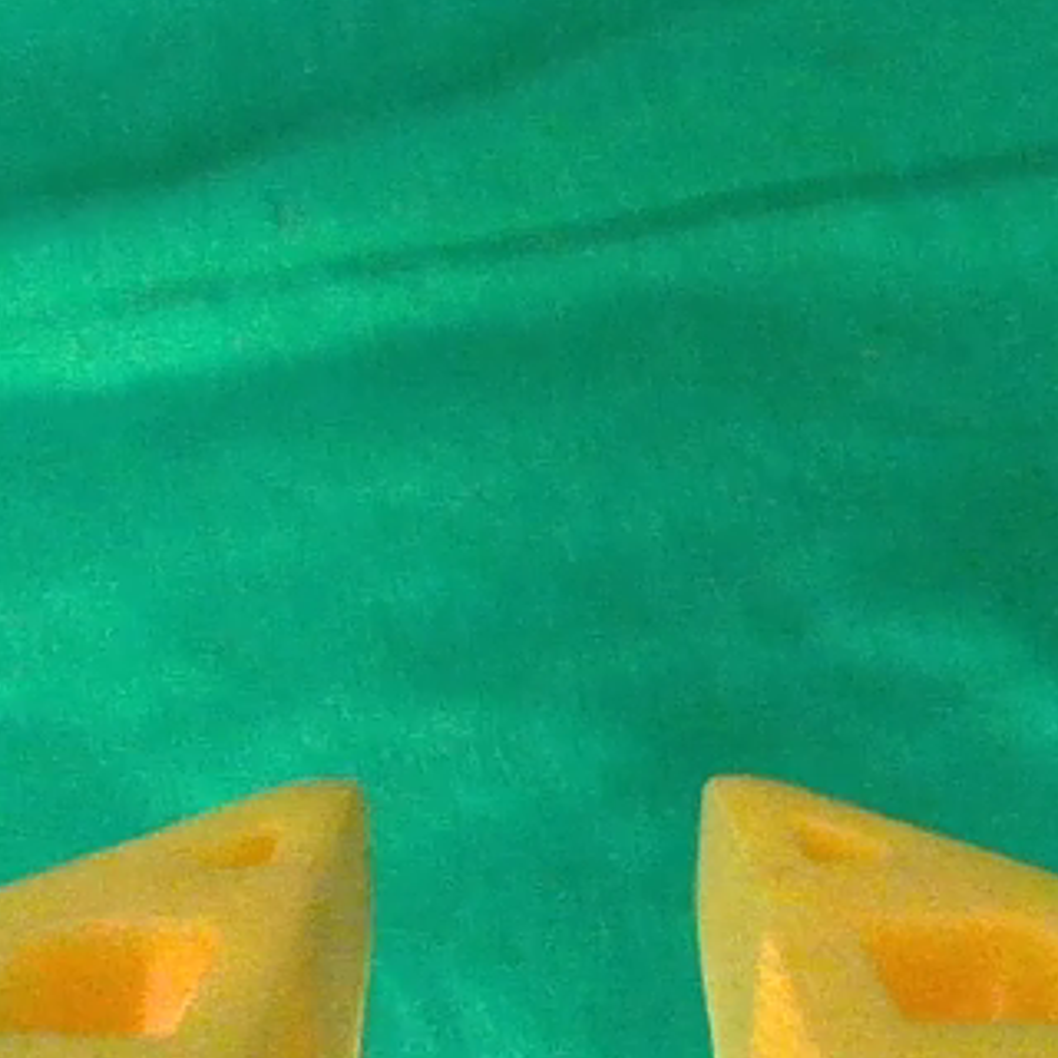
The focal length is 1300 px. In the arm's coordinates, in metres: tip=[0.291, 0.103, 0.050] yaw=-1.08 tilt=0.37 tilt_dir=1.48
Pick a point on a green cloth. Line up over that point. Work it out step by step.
Green cloth: at (510, 200)
Spot straight below the gripper: (638, 644)
Gap right in the image: about -0.012 m
Gap up in the image: about 0.041 m
Image right, in the arm's axes = (cos(yaw), sin(yaw)) = (cos(-1.08), sin(-1.08)) = (0.471, -0.882)
Image up, in the arm's axes = (-sin(yaw), cos(yaw)) = (0.882, 0.471)
Move = gap right * image right + gap up * image up = -0.012 * (0.471, -0.882) + 0.041 * (0.882, 0.471) = (0.031, 0.030) m
Goal = tip + move = (0.291, 0.103) + (0.031, 0.030) = (0.322, 0.133) m
Length of the move = sqrt(0.031^2 + 0.030^2) = 0.043 m
Lined up already (within 0.02 m)? 0.043 >= 0.02, so no
